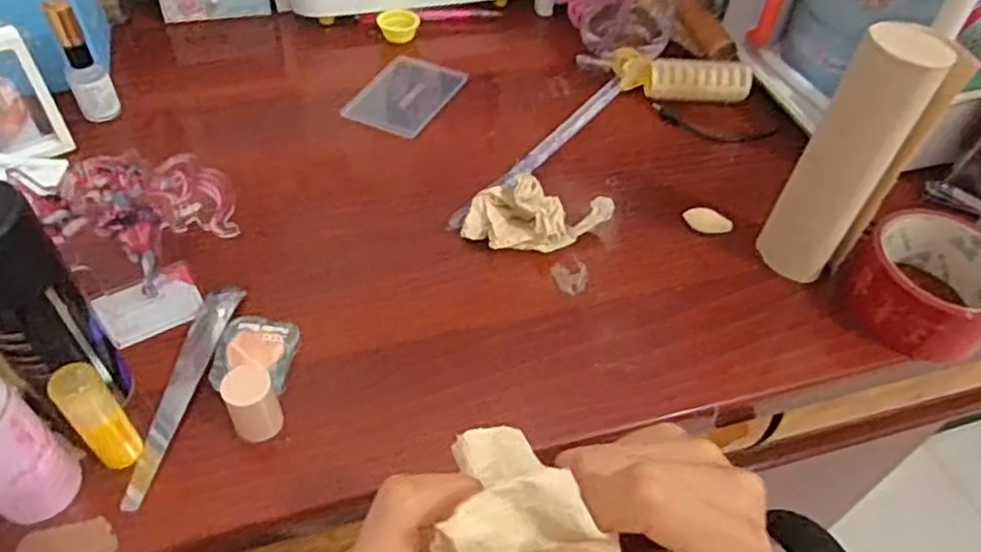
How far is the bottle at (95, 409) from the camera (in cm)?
34.2
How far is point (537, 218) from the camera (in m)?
0.455
